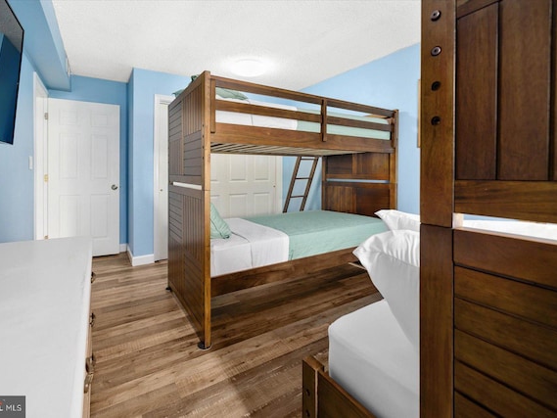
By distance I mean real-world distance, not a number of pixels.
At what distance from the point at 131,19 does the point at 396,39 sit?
7.53 ft

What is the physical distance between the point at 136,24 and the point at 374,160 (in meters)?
2.55

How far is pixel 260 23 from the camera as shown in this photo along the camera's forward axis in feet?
8.14

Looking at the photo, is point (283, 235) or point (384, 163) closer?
point (283, 235)

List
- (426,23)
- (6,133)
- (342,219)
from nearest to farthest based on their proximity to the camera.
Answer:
(426,23) → (6,133) → (342,219)

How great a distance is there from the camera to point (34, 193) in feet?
9.26

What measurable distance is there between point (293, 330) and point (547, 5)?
2046mm

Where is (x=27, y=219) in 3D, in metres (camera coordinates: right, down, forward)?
(-2.15, 0.09, 2.55)

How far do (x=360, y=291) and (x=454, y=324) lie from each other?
2.39m

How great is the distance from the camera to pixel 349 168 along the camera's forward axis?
3574 millimetres

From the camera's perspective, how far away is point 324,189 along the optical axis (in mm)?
3953

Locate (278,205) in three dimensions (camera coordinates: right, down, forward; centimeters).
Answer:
(0, -6, 474)

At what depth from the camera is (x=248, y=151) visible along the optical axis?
3.10 meters

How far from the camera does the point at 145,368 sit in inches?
66.3

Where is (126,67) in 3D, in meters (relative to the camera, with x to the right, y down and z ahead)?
(-1.72, -1.60, 3.40)

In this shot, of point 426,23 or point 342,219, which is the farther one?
point 342,219

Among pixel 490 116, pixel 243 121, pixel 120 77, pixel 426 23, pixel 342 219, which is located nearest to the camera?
pixel 490 116

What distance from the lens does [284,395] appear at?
1.48 meters

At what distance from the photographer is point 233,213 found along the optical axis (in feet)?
14.1

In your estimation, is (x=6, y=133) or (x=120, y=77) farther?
(x=120, y=77)

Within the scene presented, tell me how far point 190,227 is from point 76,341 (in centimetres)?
160

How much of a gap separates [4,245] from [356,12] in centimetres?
271

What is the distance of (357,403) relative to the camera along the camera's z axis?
2.76 feet
